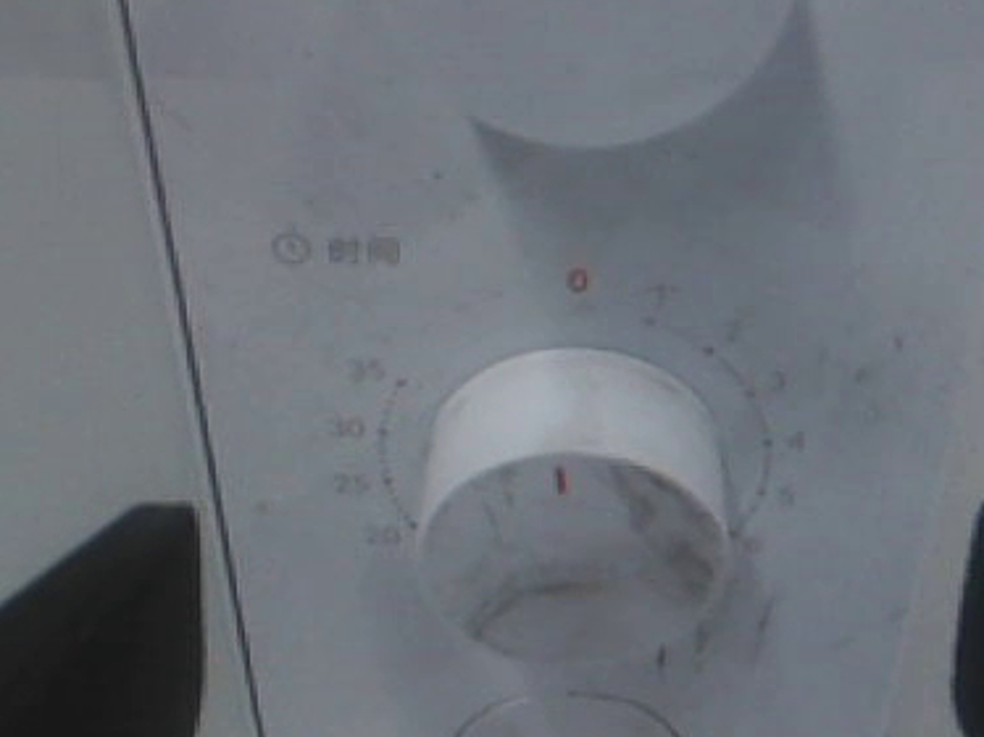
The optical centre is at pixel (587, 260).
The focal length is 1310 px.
- In mm, what are the coordinates of the timer knob in a camera-aligned frame (x right, y down, z forward) whose origin is the gripper's fingertip point?
= (-1, -3, 27)
